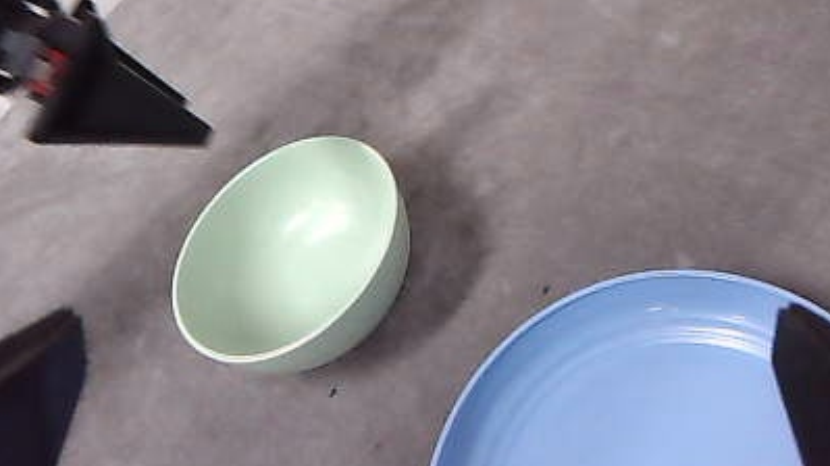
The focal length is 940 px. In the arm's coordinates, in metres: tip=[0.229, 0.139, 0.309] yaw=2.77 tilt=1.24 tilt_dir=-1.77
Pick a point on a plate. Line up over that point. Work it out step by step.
Plate: pixel (641, 446)
Where the gripper would land: below the image
Offset right in the image: about -0.037 m
Offset up in the image: about 0.124 m
Image right, in the arm's axes = (cos(yaw), sin(yaw)) = (cos(2.77), sin(2.77)) = (-0.932, 0.363)
Image up, in the arm's axes = (-sin(yaw), cos(yaw)) = (-0.363, -0.932)
Move = offset right * image right + offset up * image up = -0.037 * (-0.932, 0.363) + 0.124 * (-0.363, -0.932) = (-0.011, -0.129) m
Target = tip + move = (0.229, 0.139) + (-0.011, -0.129) = (0.218, 0.010) m
Distance to move = sqrt((-0.011)^2 + (-0.129)^2) = 0.129 m
Lined up already (within 0.02 m)? 0.129 >= 0.02, so no
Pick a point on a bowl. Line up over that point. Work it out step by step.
Bowl: pixel (292, 248)
Where the gripper would land: below the image
Offset right in the image: about -0.220 m
Offset up in the image: about 0.284 m
Image right, in the arm's axes = (cos(yaw), sin(yaw)) = (cos(2.77), sin(2.77)) = (-0.932, 0.363)
Image up, in the arm's axes = (-sin(yaw), cos(yaw)) = (-0.363, -0.932)
Move = offset right * image right + offset up * image up = -0.220 * (-0.932, 0.363) + 0.284 * (-0.363, -0.932) = (0.102, -0.345) m
Target = tip + move = (0.229, 0.139) + (0.102, -0.345) = (0.331, -0.206) m
Distance to move = sqrt(0.102^2 + (-0.345)^2) = 0.360 m
Lined up already (within 0.02 m)? 0.360 >= 0.02, so no
